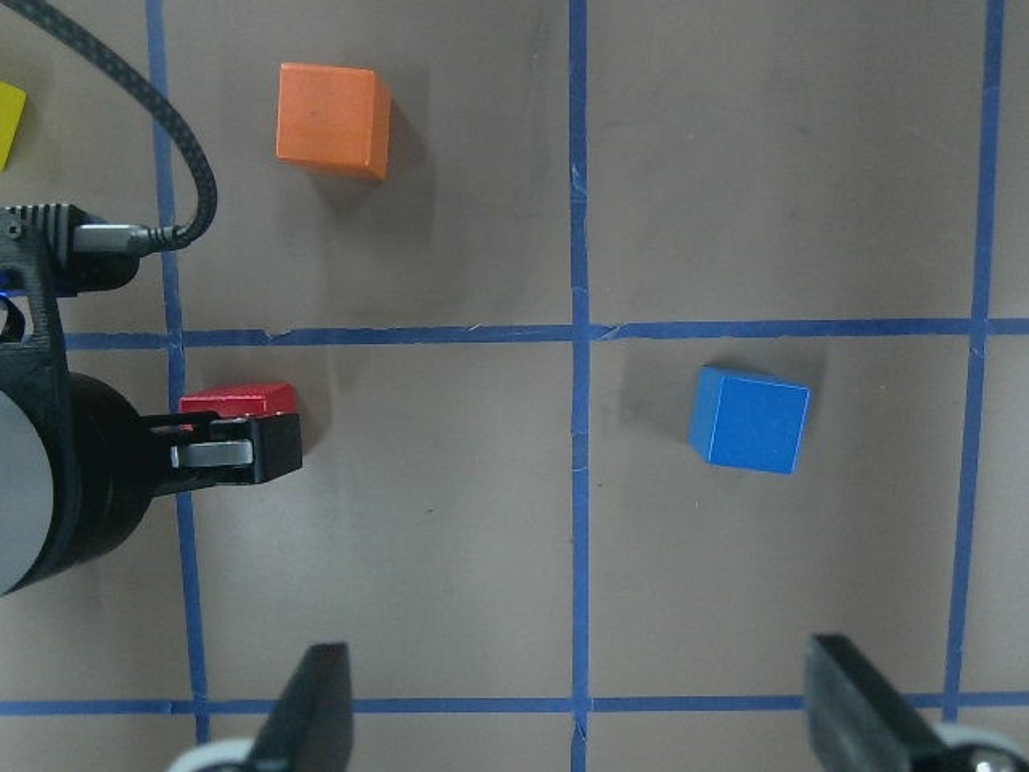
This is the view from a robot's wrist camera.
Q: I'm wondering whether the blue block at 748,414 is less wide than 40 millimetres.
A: no
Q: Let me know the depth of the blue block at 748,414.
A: 400 millimetres
